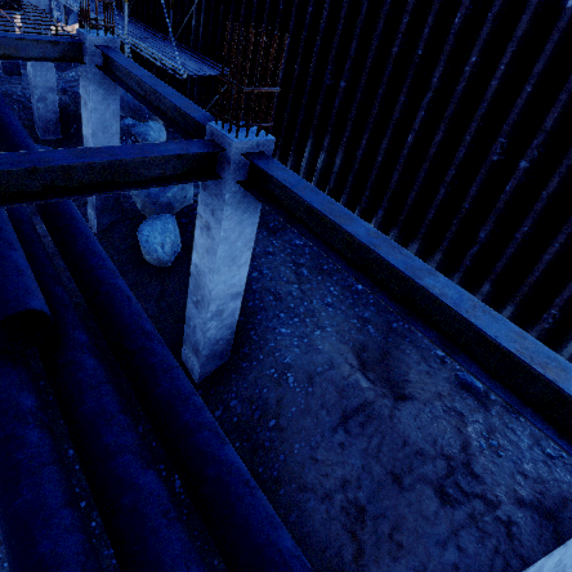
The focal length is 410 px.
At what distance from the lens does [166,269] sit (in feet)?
28.3

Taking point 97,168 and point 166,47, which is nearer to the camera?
point 97,168

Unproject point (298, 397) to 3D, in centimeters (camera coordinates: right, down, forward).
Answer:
(17, 173, 666)

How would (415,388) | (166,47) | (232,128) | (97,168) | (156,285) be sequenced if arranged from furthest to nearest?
1. (166,47)
2. (156,285)
3. (415,388)
4. (232,128)
5. (97,168)

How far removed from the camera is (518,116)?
6.33 m

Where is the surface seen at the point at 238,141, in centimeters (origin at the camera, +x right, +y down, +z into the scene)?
(-54, -165, 455)

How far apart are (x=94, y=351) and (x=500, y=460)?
5.69 meters

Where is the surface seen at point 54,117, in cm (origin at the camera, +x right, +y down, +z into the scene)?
(-714, -519, 1198)

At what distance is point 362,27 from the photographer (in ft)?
25.7

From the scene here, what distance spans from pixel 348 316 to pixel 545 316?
10.4ft

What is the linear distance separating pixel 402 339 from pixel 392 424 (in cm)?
190

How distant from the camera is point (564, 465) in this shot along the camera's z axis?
5979 mm

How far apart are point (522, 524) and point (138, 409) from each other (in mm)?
5621

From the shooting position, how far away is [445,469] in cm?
589

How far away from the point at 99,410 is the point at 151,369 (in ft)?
2.65

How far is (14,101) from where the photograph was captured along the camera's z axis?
13.0 metres

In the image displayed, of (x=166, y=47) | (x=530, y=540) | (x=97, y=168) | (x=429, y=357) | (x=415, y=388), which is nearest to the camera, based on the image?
(x=97, y=168)

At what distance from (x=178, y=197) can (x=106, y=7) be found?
3.97m

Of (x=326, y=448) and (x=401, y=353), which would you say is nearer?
(x=326, y=448)

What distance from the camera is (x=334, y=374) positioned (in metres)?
6.83

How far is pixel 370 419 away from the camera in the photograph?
20.9 ft

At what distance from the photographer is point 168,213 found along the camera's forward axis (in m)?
9.49

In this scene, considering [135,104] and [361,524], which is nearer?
[361,524]
